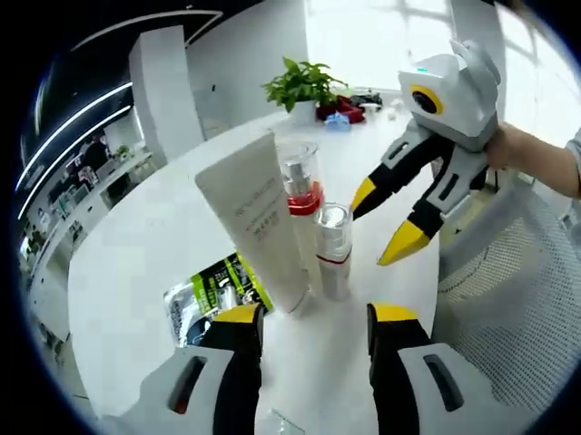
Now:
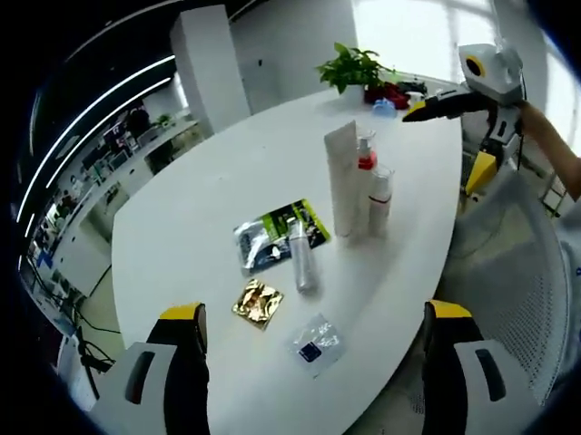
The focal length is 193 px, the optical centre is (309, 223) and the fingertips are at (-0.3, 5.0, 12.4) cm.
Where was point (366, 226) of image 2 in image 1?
[320, 288]
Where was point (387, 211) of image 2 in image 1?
[346, 272]
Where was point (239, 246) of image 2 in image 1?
[170, 318]
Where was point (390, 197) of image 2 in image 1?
[349, 253]
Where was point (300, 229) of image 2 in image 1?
[231, 299]
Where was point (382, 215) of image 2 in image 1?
[340, 277]
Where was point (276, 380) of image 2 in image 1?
out of view
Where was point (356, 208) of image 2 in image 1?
[299, 272]
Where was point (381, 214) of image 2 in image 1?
[339, 276]
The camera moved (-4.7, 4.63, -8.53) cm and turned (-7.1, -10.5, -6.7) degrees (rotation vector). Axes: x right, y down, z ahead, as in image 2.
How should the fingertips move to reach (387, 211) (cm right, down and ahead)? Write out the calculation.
Same point in image 1: (346, 272)
Lens distortion: small
Corrected for the turn = (346, 272) rotated by (7.1, 10.5, 6.7) degrees = (378, 255)
Disparity in y = 255 - 211 = 44 px
Pixels from centre = 255 - 223 = 32 px
Depth = (focal length · move down - pixels from centre · move ahead) / disparity = (193 · 4.63 - 32 · (-8.53)) / 44 = (893.59 - (-272.96)) / 44 = 1166.55 / 44 = 26.5 cm
Right of the camera ≈ 11.4 cm
Down from the camera ≈ -1.7 cm
Offset = (right, down, depth) - fingertips = (11.4, -1.7, 26.5) - (-0.3, 5.0, 12.4) = (11.7, -6.7, 14.1) cm
Is that point where the fingertips would close? no
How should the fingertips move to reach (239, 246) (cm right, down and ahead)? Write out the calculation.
Same point in image 1: (170, 318)
Lens distortion: too large to triangulate
Estimated depth ≈ 33.6 cm
Right of the camera ≈ -12.8 cm
Down from the camera ≈ 4.3 cm
Offset = (right, down, depth) - fingertips = (-12.8, 4.3, 33.6) - (-0.3, 5.0, 12.4) = (-12.5, -0.7, 21.2) cm
Is that point where the fingertips would close? no
